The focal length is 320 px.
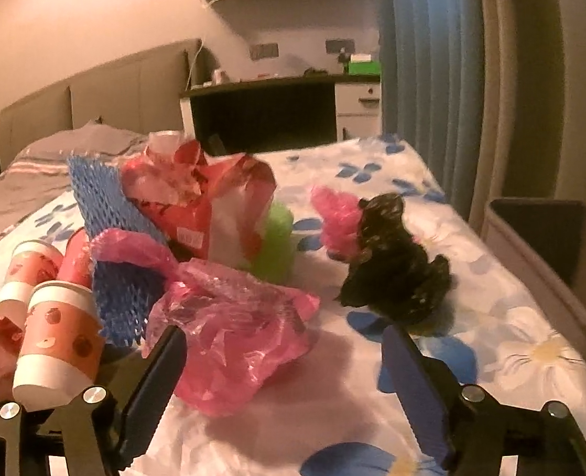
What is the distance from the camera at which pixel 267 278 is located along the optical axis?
0.268 meters

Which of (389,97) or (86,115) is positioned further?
(86,115)

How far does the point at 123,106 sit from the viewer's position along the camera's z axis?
1.617 metres

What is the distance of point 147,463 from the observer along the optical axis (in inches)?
5.39

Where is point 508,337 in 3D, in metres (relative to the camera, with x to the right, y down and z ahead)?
(0.163, 0.073, 0.198)

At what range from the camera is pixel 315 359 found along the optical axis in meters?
0.206

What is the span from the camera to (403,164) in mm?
554

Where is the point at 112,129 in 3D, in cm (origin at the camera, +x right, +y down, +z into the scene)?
(-100.8, -61.9, 155.2)

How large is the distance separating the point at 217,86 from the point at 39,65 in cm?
173.1

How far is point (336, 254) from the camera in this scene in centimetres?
30.7

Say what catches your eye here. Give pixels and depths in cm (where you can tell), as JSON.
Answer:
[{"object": "blue foam net", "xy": [106, 198]}, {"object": "crumpled pink plastic bag", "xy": [231, 331], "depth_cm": 13.4}, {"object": "black crumpled bag", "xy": [394, 267], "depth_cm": 21.7}]

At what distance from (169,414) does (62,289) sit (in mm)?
112

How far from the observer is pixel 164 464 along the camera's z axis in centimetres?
13.7

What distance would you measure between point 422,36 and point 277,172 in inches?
24.08

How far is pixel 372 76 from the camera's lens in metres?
1.283

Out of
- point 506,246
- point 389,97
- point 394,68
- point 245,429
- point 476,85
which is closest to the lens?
point 245,429

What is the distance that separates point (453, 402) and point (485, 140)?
0.588 metres

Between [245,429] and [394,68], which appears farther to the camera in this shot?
[394,68]
